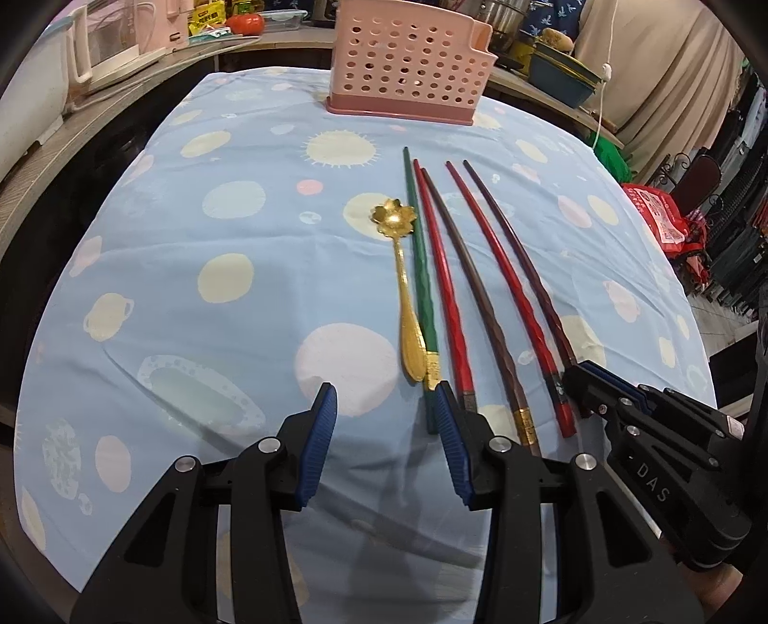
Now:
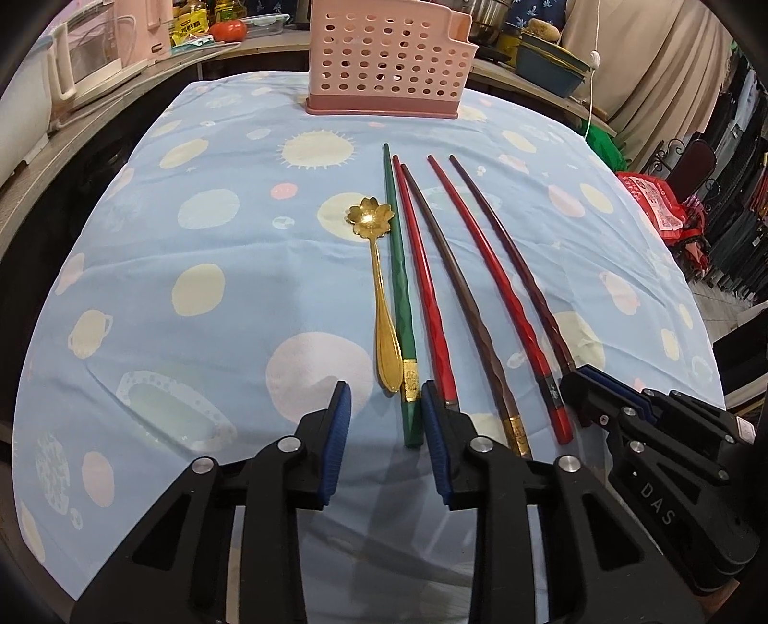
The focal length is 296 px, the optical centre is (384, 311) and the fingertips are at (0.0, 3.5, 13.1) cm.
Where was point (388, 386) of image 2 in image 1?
[412, 375]
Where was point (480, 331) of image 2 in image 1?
[494, 329]
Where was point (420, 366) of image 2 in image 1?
[441, 359]
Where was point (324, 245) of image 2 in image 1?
[351, 242]
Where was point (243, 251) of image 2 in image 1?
[270, 243]
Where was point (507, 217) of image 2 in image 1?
[520, 225]
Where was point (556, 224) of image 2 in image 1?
[566, 234]
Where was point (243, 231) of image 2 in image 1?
[269, 223]
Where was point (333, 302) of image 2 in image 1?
[360, 296]
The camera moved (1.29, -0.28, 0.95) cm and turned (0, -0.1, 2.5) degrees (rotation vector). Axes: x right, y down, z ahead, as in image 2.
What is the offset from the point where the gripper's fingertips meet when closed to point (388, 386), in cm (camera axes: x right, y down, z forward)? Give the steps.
Same point in image 1: (412, 375)
Lens distortion: small
Corrected for the turn = (412, 375) rotated by (0, 0.1, -2.5) degrees = (415, 374)
Shift in x = 415 − 388 = 27 px
Pixels from centre = 415 − 384 = 31 px
Depth = (focal length × move right − pixels from centre × move ahead) ÷ shift = (296 × 1.29 − 31 × 0.95) ÷ 27 = (381.84 − 29.45) ÷ 27 = 352.39 ÷ 27 = 13.1 cm
Right of the camera = (x − centre x) × depth ÷ focal length = (388 − 384) × 13.1 ÷ 296 = 0.2 cm
Down from the camera = (y − centre y) × depth ÷ focal length = (386 − 311) × 13.1 ÷ 296 = 3.3 cm
Offset = (right, down, depth) − fingertips = (0.2, 3.3, 13.1) − (0.0, 3.5, 13.1) = (0.2, -0.2, 0.0) cm
Between the fingers? yes
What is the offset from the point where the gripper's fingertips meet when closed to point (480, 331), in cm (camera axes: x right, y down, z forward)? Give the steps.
Same point in image 1: (494, 329)
Lens distortion: too large to triangulate
Depth by eye ≈ 15.1 cm
Right of the camera ≈ 5.1 cm
Down from the camera ≈ 1.1 cm
Offset = (right, down, depth) − fingertips = (5.1, 1.1, 15.1) − (0.0, 3.5, 13.1) = (5.1, -2.4, 2.0) cm
Between the fingers? no
